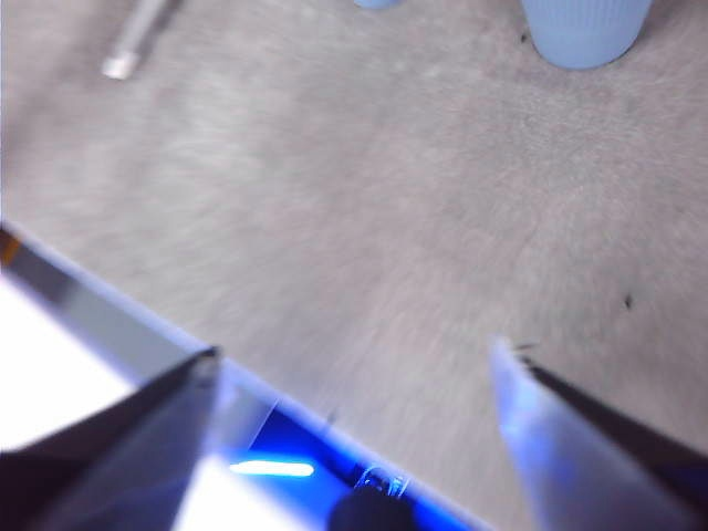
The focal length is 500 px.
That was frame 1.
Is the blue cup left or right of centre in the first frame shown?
right

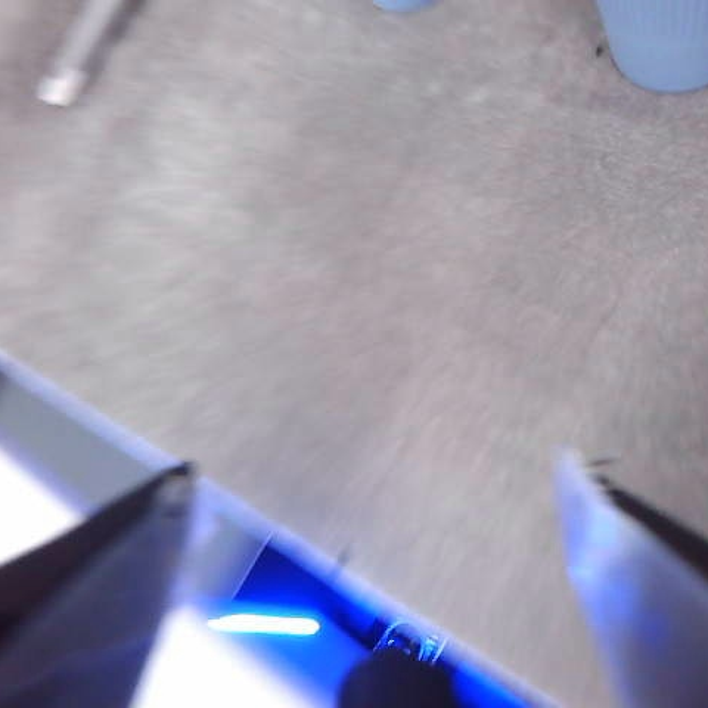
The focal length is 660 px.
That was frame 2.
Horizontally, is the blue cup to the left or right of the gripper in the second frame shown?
right

